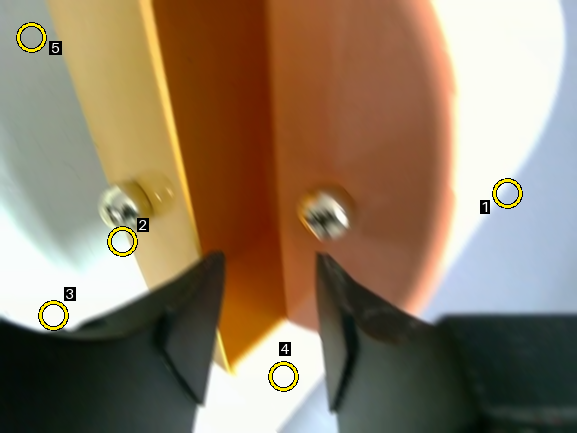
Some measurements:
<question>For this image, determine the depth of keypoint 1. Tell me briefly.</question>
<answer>Roughly 484 millimetres from the viewpoint.</answer>
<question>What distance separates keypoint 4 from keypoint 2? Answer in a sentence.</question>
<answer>That's roughly 471 millimetres.</answer>
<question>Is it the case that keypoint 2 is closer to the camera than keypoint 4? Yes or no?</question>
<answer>Yes</answer>
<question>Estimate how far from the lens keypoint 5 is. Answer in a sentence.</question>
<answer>Keypoint 5 sits about 224 millimetres away.</answer>
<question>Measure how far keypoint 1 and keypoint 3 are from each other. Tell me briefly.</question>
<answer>Roughly 553 millimetres.</answer>
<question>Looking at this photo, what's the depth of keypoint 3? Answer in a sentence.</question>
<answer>Its depth is about 299 millimetres.</answer>
